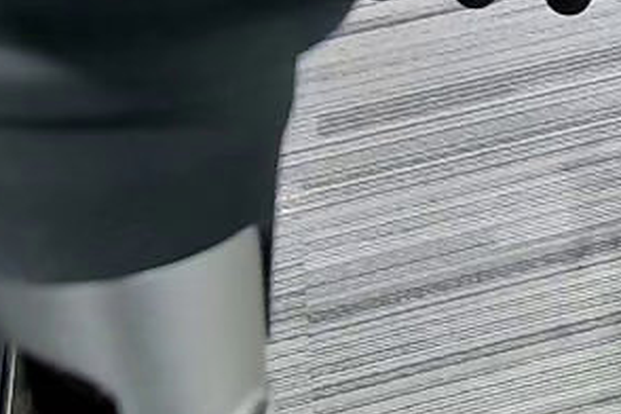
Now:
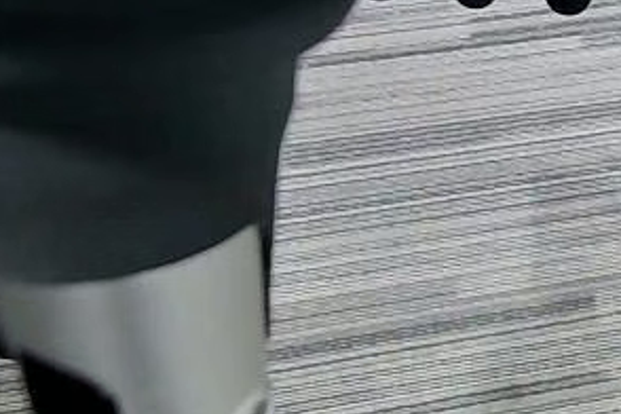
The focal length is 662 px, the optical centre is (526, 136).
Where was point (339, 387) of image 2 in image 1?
[392, 340]
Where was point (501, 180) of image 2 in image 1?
[530, 130]
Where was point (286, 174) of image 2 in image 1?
[320, 145]
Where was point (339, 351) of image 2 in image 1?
[388, 306]
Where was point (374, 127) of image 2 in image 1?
[400, 91]
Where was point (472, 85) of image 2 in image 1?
[492, 40]
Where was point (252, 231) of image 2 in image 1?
on the gripper
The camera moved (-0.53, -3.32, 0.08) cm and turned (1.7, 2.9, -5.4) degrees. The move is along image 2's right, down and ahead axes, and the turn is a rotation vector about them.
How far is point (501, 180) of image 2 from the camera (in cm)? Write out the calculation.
Match in image 1: (530, 130)
Lens distortion: small
Corrected for the turn = (530, 130) rotated by (-1.7, -2.9, 5.4) degrees = (496, 148)
Shift in y = 148 - 180 = -32 px
Pixels from centre = 148 - 136 = 12 px
Depth = (focal length × move down - pixels from centre × move ahead) / shift = (662 × (-3.32) - 12 × 0.08) / (-32) = (-2197.84 - 0.96) / (-32) = -2198.8 / (-32) = 68.7 cm
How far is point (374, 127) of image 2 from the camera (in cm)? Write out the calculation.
Match in image 1: (400, 91)
Lens distortion: small
Corrected for the turn = (400, 91) rotated by (-1.7, -2.9, 5.4) degrees = (369, 97)
Shift in y = 97 - 127 = -30 px
Pixels from centre = 97 - 136 = -39 px
Depth = (focal length × move down - pixels from centre × move ahead) / shift = (662 × (-3.32) - (-39) × 0.08) / (-30) = (-2197.84 - (-3.12)) / (-30) = -2194.72 / (-30) = 73.2 cm
